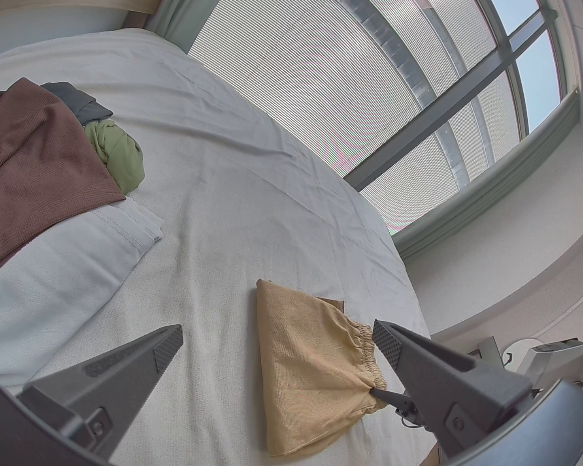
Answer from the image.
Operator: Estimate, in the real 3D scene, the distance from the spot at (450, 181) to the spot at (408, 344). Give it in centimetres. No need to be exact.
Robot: 192 centimetres
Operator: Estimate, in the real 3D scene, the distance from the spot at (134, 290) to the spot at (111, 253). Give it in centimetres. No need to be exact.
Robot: 5 centimetres
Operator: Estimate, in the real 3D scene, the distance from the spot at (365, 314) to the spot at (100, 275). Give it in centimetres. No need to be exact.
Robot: 57 centimetres
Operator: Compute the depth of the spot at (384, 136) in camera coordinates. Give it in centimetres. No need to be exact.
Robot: 127 centimetres
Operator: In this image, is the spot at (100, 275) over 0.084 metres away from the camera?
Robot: yep
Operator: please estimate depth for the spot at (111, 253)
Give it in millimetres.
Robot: 170 millimetres
